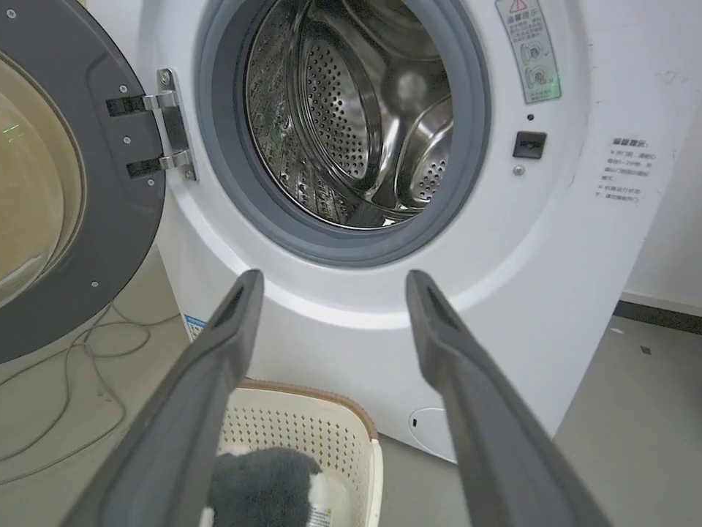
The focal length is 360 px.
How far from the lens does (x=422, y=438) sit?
52.9 centimetres

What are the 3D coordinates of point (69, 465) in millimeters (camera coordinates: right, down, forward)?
(-457, 330, 543)

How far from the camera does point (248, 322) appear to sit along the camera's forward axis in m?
0.093

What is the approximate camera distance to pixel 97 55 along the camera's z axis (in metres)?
0.353

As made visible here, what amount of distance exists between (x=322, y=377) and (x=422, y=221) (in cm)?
30.5

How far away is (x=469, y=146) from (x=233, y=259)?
1.165ft

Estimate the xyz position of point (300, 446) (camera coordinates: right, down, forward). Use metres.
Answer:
(-0.076, 0.271, 0.530)

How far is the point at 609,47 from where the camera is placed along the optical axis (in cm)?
24.1

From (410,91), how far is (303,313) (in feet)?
1.508

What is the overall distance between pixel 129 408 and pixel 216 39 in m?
0.639

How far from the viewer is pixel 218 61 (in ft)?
1.287

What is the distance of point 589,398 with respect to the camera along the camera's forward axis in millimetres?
660

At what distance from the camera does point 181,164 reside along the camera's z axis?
18.32 inches

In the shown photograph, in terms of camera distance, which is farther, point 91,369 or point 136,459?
point 91,369

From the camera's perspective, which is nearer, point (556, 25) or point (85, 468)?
point (556, 25)

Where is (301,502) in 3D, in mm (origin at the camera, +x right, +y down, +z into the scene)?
(-55, 266, 396)

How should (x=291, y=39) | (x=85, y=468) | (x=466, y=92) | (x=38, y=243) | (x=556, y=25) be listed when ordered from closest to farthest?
(x=556, y=25)
(x=466, y=92)
(x=38, y=243)
(x=85, y=468)
(x=291, y=39)

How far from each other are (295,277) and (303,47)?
19.57 inches

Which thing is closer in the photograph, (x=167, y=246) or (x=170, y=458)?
(x=170, y=458)

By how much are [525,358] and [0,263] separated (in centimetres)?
55.6

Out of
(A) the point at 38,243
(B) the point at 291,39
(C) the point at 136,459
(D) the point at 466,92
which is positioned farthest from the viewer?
(B) the point at 291,39

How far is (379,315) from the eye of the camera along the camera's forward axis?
461 mm

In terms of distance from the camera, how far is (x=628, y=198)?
10.99 inches
